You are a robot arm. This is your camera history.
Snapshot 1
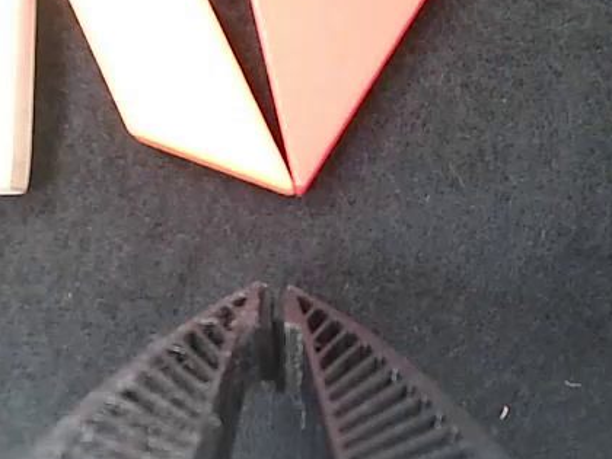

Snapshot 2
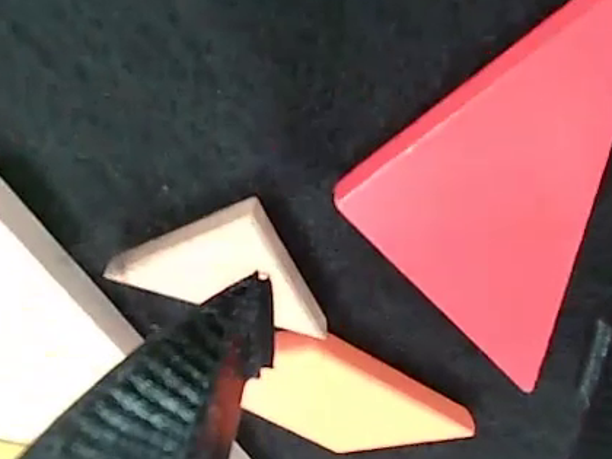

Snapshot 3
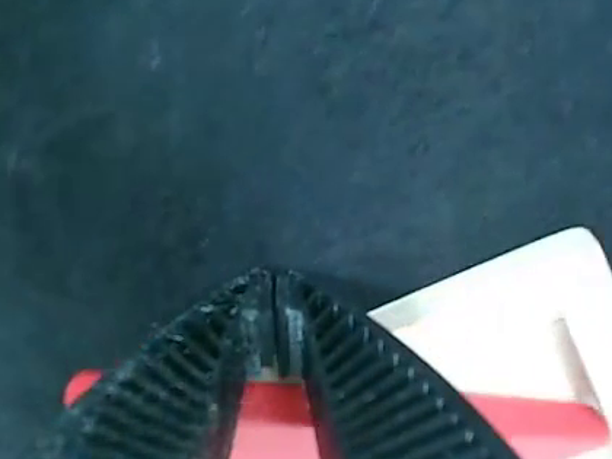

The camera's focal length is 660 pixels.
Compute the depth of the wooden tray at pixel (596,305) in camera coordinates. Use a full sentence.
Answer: Seen from the camera, the wooden tray at pixel (596,305) lies at a depth of 0.126 meters.
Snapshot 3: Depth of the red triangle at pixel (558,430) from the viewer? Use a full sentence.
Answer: The depth of the red triangle at pixel (558,430) is 0.132 meters.
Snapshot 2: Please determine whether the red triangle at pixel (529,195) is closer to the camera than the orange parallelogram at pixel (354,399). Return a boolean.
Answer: true
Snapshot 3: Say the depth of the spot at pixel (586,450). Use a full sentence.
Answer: Looking through the camera, the spot at pixel (586,450) is about 0.134 meters away.
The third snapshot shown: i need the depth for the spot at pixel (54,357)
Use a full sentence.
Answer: Relative to the camera, the spot at pixel (54,357) sits at a depth of 0.136 meters.
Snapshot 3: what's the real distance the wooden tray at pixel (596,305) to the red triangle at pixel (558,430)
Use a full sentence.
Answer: From the wooden tray at pixel (596,305) to the red triangle at pixel (558,430) it is 0.027 meters.
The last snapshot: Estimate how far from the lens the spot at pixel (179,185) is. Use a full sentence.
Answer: In camera coordinates, the spot at pixel (179,185) has a depth of 0.119 meters.
